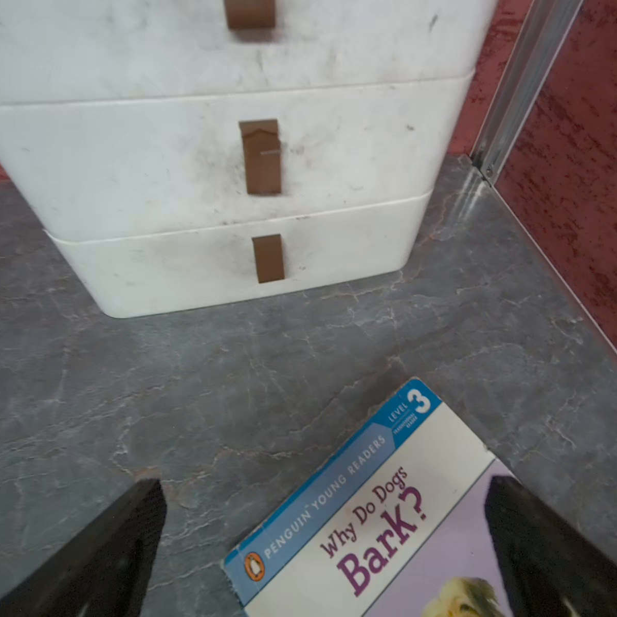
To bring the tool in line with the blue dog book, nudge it right.
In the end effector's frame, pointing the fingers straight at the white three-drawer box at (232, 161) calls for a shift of 0.05 m left and 0.07 m up.
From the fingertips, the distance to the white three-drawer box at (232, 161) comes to 0.17 m.
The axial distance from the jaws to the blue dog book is 0.06 m.
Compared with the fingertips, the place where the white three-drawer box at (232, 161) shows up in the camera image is higher.
